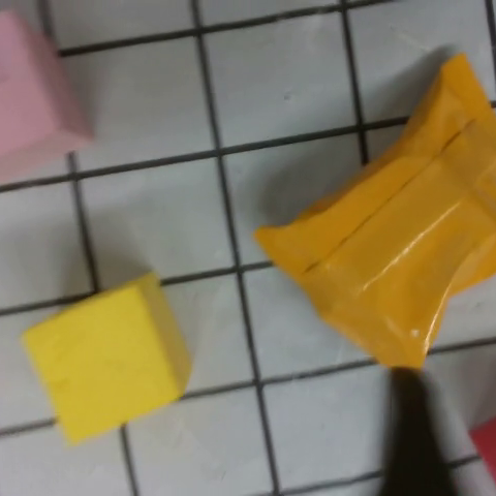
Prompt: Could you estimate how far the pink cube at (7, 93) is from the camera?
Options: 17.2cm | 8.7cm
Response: 17.2cm

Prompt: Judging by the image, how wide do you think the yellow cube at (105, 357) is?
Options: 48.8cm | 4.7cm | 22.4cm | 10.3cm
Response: 4.7cm

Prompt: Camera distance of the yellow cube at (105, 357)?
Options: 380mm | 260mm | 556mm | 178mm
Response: 178mm

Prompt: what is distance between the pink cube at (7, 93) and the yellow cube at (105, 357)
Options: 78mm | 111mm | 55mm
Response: 78mm

